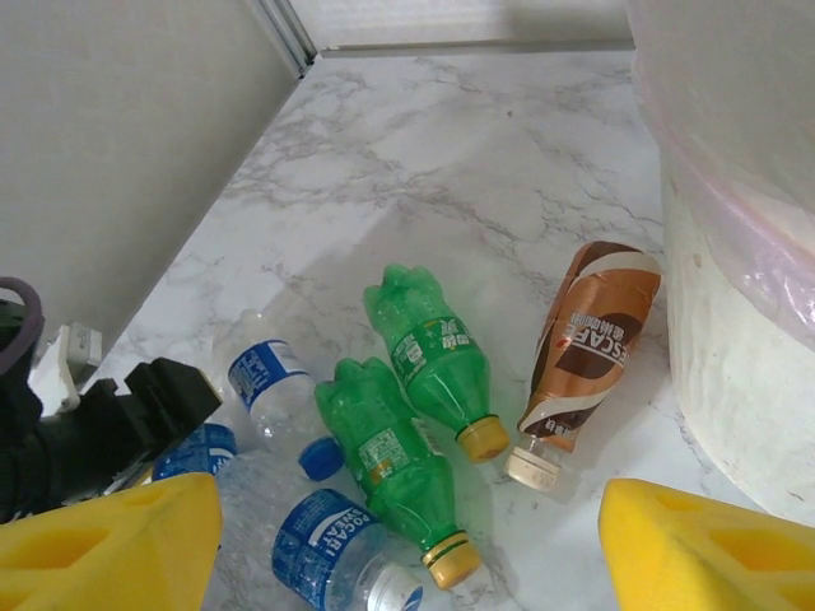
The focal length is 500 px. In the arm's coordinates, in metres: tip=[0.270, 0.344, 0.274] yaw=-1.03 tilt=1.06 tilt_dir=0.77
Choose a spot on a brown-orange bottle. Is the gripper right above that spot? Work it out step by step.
Brown-orange bottle: pixel (586, 341)
Spot straight below the gripper: (573, 595)
Offset right in the image ≈ 0.037 m
Offset up in the image ≈ 0.132 m
Image right, in the arm's axes = (cos(yaw), sin(yaw)) = (cos(-1.03), sin(-1.03)) = (0.515, -0.857)
Image up, in the arm's axes = (-sin(yaw), cos(yaw)) = (0.857, 0.515)
Move = offset right × image right + offset up × image up = 0.037 × (0.515, -0.857) + 0.132 × (0.857, 0.515) = (0.132, 0.036) m
Target = tip + move = (0.270, 0.344) + (0.132, 0.036) = (0.402, 0.380) m
Length of the move = √(0.132² + 0.036²) = 0.137 m
Lined up (within 0.02 m)? 0.137 ≥ 0.02, so no
